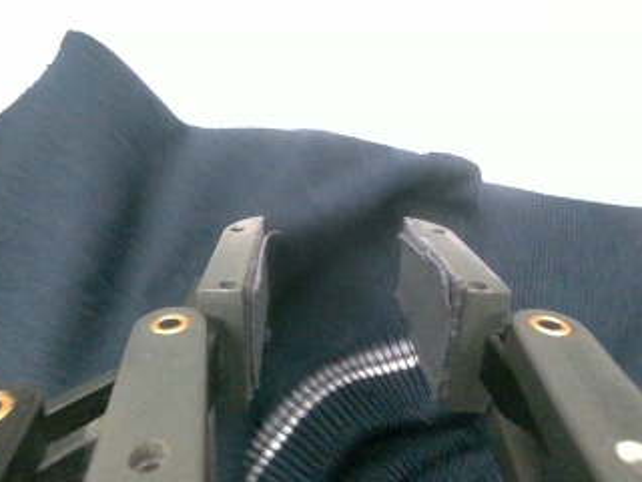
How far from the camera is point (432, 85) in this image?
242 mm

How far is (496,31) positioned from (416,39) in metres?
0.051

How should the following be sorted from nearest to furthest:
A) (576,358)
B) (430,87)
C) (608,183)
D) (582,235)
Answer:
(576,358) < (582,235) < (608,183) < (430,87)

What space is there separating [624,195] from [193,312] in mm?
193

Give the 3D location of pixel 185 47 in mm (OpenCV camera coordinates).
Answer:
(-86, -123, 272)

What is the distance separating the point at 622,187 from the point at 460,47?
12.7 cm

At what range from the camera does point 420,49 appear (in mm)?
265

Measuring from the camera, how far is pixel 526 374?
64mm

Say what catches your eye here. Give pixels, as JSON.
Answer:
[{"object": "ribbed cuff", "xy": [326, 396]}]

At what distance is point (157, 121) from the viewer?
186 millimetres

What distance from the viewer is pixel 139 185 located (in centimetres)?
17.3

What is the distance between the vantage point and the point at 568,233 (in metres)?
0.155

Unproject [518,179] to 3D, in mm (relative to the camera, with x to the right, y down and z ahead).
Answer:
(87, -27, 198)

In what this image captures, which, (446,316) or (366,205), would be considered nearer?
(446,316)

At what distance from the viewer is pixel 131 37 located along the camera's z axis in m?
0.280

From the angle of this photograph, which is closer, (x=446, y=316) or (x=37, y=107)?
(x=446, y=316)

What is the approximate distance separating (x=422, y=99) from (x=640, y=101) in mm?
109

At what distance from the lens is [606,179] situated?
0.197 metres
